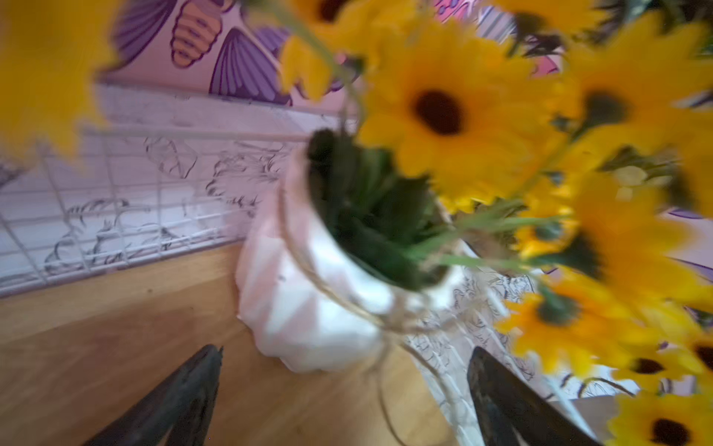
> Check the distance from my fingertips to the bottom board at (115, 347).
3.7 in
